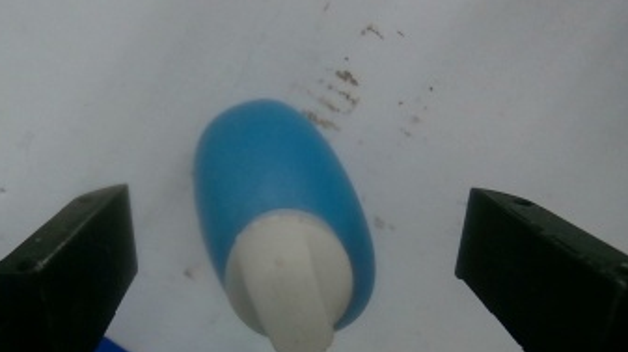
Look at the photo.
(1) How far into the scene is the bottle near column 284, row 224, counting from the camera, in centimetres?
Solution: 10.3 centimetres
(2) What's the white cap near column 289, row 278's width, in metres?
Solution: 0.032 metres
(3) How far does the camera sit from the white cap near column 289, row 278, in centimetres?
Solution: 9.4 centimetres
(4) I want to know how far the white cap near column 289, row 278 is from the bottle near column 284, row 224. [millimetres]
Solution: 15 millimetres
